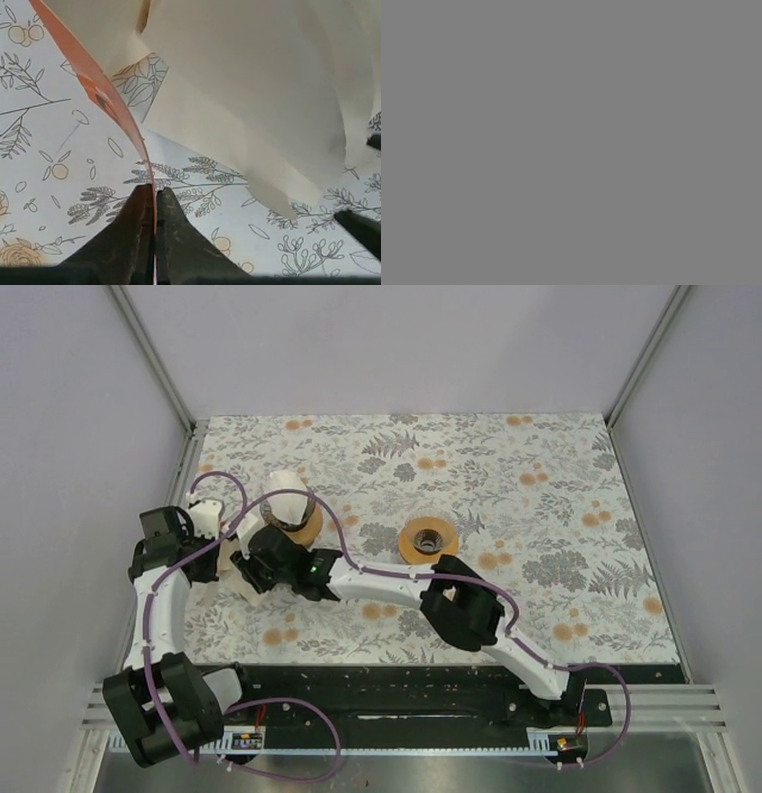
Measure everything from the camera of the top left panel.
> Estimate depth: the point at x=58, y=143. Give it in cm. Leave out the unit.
23.7
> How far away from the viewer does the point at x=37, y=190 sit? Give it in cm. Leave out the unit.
24.4
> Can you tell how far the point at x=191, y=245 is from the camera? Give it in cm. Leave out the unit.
9.3
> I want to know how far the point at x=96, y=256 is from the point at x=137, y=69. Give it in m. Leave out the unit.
0.155
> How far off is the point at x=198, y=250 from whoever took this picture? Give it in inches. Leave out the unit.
3.5
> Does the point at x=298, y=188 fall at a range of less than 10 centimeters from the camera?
no
